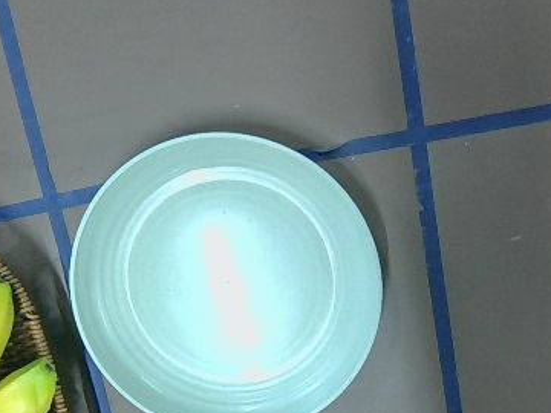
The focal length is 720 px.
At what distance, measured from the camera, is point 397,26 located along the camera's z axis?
430 millimetres

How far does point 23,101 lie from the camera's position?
457 millimetres

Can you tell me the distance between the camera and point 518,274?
44.8cm

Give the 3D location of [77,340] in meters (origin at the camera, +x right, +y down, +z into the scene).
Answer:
(-0.136, 0.091, 0.483)

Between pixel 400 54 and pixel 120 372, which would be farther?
pixel 120 372

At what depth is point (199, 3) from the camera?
0.438 metres

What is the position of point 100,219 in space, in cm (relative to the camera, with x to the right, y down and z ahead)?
(-10.9, 0.8, 44.7)

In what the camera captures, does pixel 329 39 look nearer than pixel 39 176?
Yes

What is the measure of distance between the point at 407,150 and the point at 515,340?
0.141 metres

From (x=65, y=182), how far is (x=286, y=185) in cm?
14.5

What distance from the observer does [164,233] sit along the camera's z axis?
1.498ft

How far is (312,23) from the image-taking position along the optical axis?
434 mm

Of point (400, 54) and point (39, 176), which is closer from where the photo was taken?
point (400, 54)

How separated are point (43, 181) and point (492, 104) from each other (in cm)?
28.4

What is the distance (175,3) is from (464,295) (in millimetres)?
254

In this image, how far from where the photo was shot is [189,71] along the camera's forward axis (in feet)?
1.460

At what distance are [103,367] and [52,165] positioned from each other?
0.442ft

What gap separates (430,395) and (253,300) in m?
0.134

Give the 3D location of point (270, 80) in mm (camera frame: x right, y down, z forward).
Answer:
(-3, -76, 442)

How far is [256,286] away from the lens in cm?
45.8

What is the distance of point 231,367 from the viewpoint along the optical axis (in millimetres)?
467
